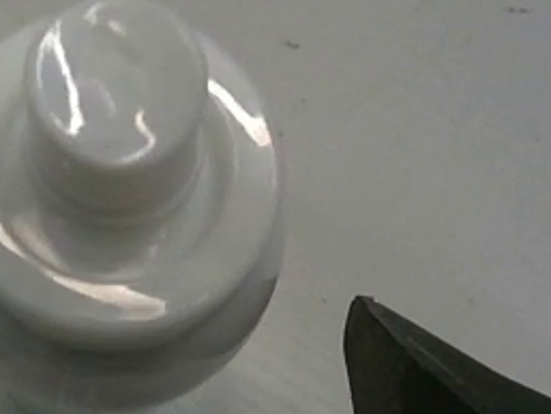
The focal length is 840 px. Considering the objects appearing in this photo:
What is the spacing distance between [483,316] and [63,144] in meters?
0.180

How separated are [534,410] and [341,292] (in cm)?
12.4

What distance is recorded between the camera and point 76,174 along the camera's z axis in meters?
0.070

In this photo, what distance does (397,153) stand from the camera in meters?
0.239

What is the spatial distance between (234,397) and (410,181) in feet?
0.252

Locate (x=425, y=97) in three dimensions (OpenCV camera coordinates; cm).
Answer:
(4.1, -3.1, 24.7)

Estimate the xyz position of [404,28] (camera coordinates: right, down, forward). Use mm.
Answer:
(36, -51, 252)

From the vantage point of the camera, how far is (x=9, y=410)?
195 mm

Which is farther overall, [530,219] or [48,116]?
[530,219]

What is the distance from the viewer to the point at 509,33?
259 mm

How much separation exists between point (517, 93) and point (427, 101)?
0.090 feet

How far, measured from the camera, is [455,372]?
0.113 meters

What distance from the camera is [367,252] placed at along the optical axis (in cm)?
22.9

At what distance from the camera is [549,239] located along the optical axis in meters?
0.242

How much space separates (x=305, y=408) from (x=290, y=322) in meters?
0.022

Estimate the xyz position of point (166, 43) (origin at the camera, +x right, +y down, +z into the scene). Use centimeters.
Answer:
(-1.0, -1.5, 7.7)

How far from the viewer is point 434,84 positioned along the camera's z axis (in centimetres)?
24.8

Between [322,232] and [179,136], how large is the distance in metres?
0.157

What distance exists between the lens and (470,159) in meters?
0.244
